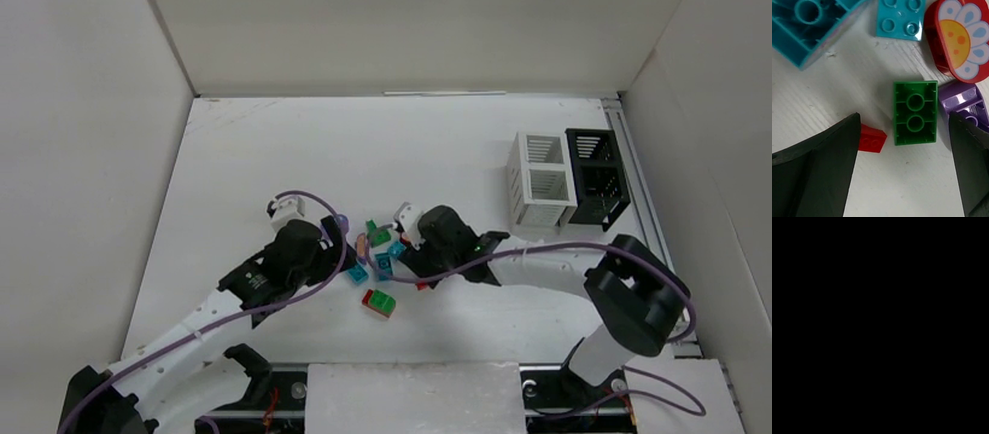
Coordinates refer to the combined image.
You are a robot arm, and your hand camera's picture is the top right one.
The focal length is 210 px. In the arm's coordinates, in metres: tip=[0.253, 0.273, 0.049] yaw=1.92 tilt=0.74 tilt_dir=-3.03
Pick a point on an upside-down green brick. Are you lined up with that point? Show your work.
Upside-down green brick: at (915, 112)
Spot straight below the gripper: (903, 115)
Error right in the image ~ 0.008 m
Error up in the image ~ 0.001 m
Image right, in the arm's axes = (cos(yaw), sin(yaw)) = (cos(1.92), sin(1.92)) = (-0.342, 0.940)
Image up, in the arm's axes = (-sin(yaw), cos(yaw)) = (-0.940, -0.342)
Move = error right * image right + error up * image up = 0.008 * (-0.342, 0.940) + 0.001 * (-0.940, -0.342) = (-0.004, 0.007) m
Target = tip + move = (0.253, 0.273) + (-0.004, 0.007) = (0.249, 0.280) m
Distance to move = sqrt((-0.004)**2 + 0.007**2) = 0.008 m
Lined up (within 0.02 m)? 0.008 < 0.02, so yes
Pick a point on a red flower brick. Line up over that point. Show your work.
Red flower brick: at (965, 31)
Spot straight below the gripper: (903, 115)
Error right in the image ~ 0.039 m
Error up in the image ~ 0.057 m
Image right, in the arm's axes = (cos(yaw), sin(yaw)) = (cos(1.92), sin(1.92)) = (-0.342, 0.940)
Image up, in the arm's axes = (-sin(yaw), cos(yaw)) = (-0.940, -0.342)
Move = error right * image right + error up * image up = 0.039 * (-0.342, 0.940) + 0.057 * (-0.940, -0.342) = (-0.067, 0.017) m
Target = tip + move = (0.253, 0.273) + (-0.067, 0.017) = (0.186, 0.290) m
Distance to move = sqrt((-0.067)**2 + 0.017**2) = 0.069 m
Lined up before the move (within 0.02 m)? 0.069 >= 0.02, so no
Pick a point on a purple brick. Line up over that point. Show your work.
Purple brick: at (965, 107)
Spot straight below the gripper: (903, 115)
Error right in the image ~ 0.046 m
Error up in the image ~ 0.003 m
Image right, in the arm's axes = (cos(yaw), sin(yaw)) = (cos(1.92), sin(1.92)) = (-0.342, 0.940)
Image up, in the arm's axes = (-sin(yaw), cos(yaw)) = (-0.940, -0.342)
Move = error right * image right + error up * image up = 0.046 * (-0.342, 0.940) + 0.003 * (-0.940, -0.342) = (-0.019, 0.042) m
Target = tip + move = (0.253, 0.273) + (-0.019, 0.042) = (0.234, 0.315) m
Distance to move = sqrt((-0.019)**2 + 0.042**2) = 0.046 m
Lined up before the move (within 0.02 m)? 0.046 >= 0.02, so no
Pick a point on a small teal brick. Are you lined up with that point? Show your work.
Small teal brick: at (900, 13)
Spot straight below the gripper: (903, 115)
Error right in the image ~ -0.001 m
Error up in the image ~ 0.071 m
Image right, in the arm's axes = (cos(yaw), sin(yaw)) = (cos(1.92), sin(1.92)) = (-0.342, 0.940)
Image up, in the arm's axes = (-sin(yaw), cos(yaw)) = (-0.940, -0.342)
Move = error right * image right + error up * image up = -0.001 * (-0.342, 0.940) + 0.071 * (-0.940, -0.342) = (-0.066, -0.025) m
Target = tip + move = (0.253, 0.273) + (-0.066, -0.025) = (0.187, 0.248) m
Distance to move = sqrt((-0.066)**2 + (-0.025)**2) = 0.071 m
Lined up (within 0.02 m)? 0.071 >= 0.02, so no
